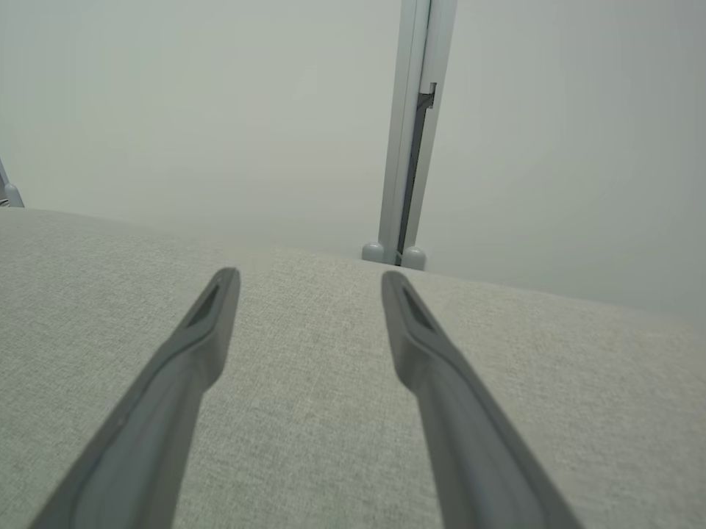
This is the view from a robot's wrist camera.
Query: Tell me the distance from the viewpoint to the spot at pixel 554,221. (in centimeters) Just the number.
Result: 55.6
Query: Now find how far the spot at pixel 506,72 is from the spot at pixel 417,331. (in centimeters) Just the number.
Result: 51.2
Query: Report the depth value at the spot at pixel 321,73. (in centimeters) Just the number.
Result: 52.9
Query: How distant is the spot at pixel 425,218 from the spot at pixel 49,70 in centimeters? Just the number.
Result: 78.6
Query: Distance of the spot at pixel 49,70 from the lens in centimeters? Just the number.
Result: 63.7
